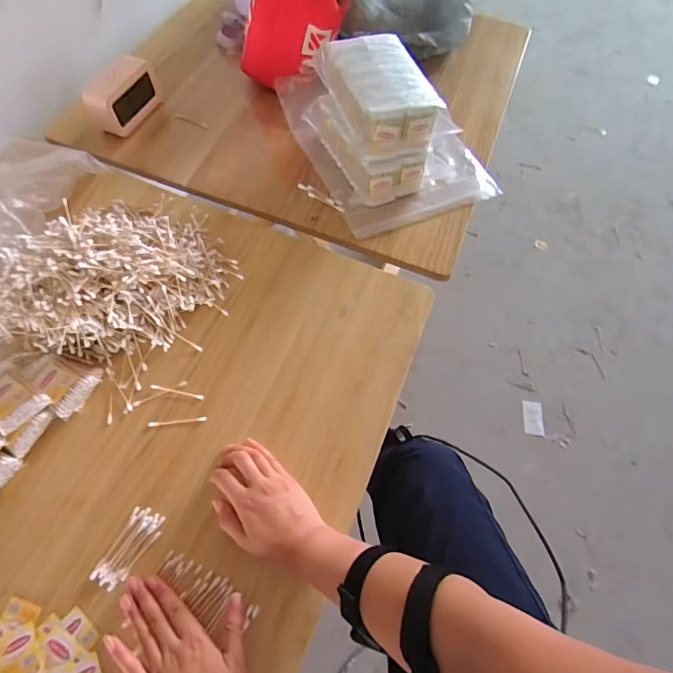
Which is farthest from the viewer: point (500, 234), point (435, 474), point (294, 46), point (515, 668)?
point (500, 234)

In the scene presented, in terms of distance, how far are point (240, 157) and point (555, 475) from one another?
1063mm

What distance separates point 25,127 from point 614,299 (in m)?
1.666

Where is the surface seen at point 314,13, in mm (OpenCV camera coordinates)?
(-38, -556, 705)

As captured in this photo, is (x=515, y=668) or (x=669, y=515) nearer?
(x=515, y=668)

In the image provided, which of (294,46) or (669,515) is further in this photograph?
(669,515)

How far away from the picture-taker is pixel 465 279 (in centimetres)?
131.2

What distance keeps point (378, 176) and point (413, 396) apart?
0.642 metres

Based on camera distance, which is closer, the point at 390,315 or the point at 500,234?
the point at 390,315

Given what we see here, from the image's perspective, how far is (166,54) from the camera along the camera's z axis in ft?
2.869

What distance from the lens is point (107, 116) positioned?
0.716 m

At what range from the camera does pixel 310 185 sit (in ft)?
2.359

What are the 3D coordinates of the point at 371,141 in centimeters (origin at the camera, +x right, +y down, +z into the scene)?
(5.3, -29.3, 61.5)

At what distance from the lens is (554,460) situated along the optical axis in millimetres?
1080

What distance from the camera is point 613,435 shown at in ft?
3.796

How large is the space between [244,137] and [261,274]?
0.314 metres

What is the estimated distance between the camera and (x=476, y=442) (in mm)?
1079

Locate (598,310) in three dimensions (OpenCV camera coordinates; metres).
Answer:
(0.836, -0.082, 1.308)

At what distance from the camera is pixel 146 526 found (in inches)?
18.72

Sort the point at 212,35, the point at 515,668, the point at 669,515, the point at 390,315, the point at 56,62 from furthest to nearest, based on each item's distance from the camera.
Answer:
the point at 669,515
the point at 212,35
the point at 56,62
the point at 390,315
the point at 515,668

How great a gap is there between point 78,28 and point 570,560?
5.280 feet

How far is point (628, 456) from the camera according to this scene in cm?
112.5

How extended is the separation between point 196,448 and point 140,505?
3.49 inches
